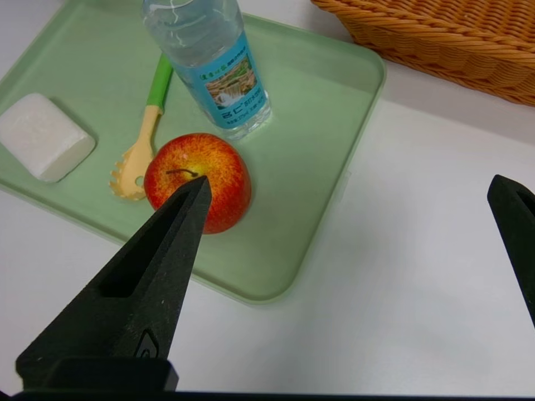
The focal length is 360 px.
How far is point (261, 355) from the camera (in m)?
0.28
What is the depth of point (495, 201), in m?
0.11
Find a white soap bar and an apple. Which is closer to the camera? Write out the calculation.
White soap bar: pixel (42, 136), depth ≈ 33.4 cm
Apple: pixel (222, 167), depth ≈ 26.6 cm
Compare the depths: 26.6 < 33.4
Closer: apple
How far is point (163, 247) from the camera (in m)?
0.09
